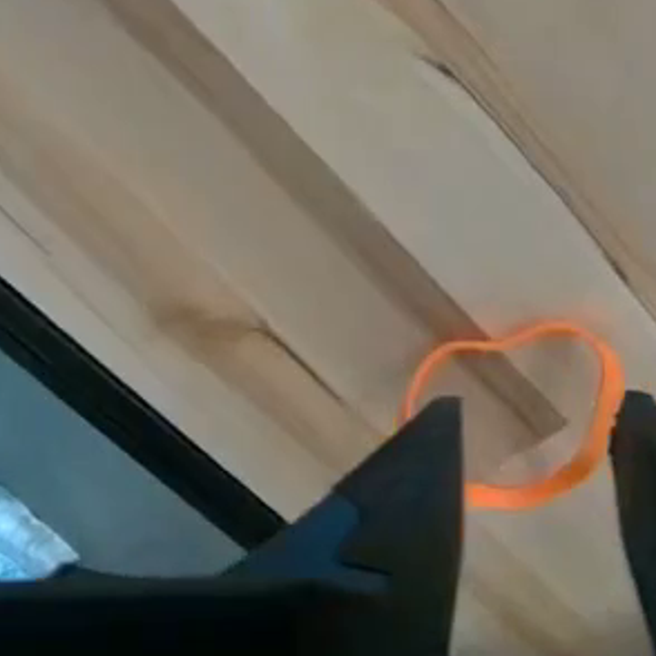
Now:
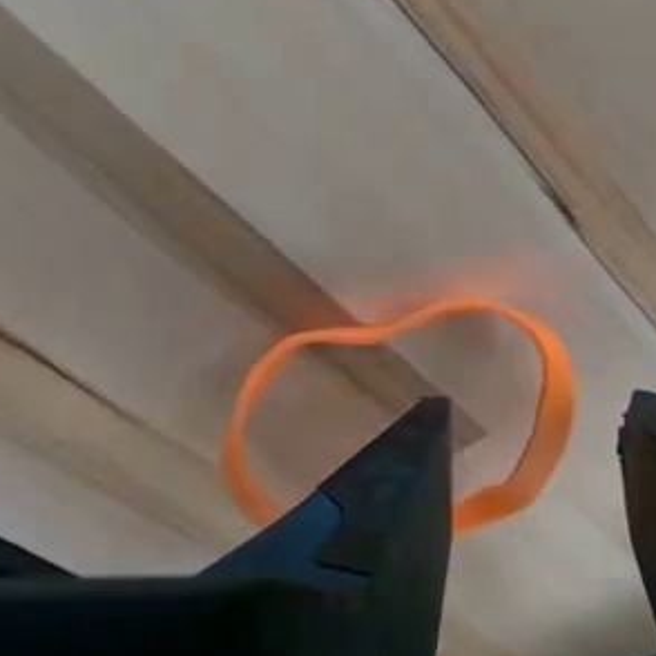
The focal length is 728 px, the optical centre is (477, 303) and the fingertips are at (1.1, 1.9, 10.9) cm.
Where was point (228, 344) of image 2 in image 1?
[406, 349]
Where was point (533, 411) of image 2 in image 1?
[597, 406]
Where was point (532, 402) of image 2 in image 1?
[597, 400]
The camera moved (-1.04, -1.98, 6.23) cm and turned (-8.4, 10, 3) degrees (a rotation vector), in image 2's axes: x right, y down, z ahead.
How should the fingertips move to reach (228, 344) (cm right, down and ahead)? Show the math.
Same point in image 1: (406, 349)
Lens distortion: small
Without the rotation = (406, 349) rotated by (8.4, -10, -3) degrees = (274, 249)
Disparity in y = 249 - 344 = -95 px
Pixels from centre = 249 - 303 = -54 px
Depth = (focal length · move down - pixels from centre · move ahead) / disparity = (728 · (-1.98) - (-54) · 6.23) / (-95) = (-1441.44 - (-336.42)) / (-95) = -1105.02 / (-95) = 11.6 cm
Right of the camera = (x - centre x) · depth / focal length = (228 - 477) · 11.6 / 728 = -4.0 cm
Down from the camera = (y - centre y) · depth / focal length = (344 - 303) · 11.6 / 728 = 0.7 cm
From the fingertips = (right, down, depth) - fingertips = (-4.0, 0.7, 11.6) - (1.1, 1.9, 10.9) = (-5.1, -1.2, 0.7) cm
Would the fingertips close on that exact spot? no
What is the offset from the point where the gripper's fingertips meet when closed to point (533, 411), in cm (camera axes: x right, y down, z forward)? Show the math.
Same point in image 1: (597, 406)
Lens distortion: small
Without the rotation = (597, 406) rotated by (8.4, -10, -3) degrees = (471, 295)
Disparity in y = 295 - 411 = -116 px
Pixels from centre = 295 - 303 = -8 px
Depth = (focal length · move down - pixels from centre · move ahead) / disparity = (728 · (-1.98) - (-8) · 6.23) / (-116) = (-1441.44 - (-49.84)) / (-116) = -1391.6 / (-116) = 12.0 cm
Right of the camera = (x - centre x) · depth / focal length = (533 - 477) · 12.0 / 728 = 0.9 cm
Down from the camera = (y - centre y) · depth / focal length = (411 - 303) · 12.0 / 728 = 1.8 cm
From the fingertips = (right, down, depth) - fingertips = (0.9, 1.8, 12.0) - (1.1, 1.9, 10.9) = (-0.2, -0.1, 1.1) cm
Would the fingertips close on that exact spot? maybe
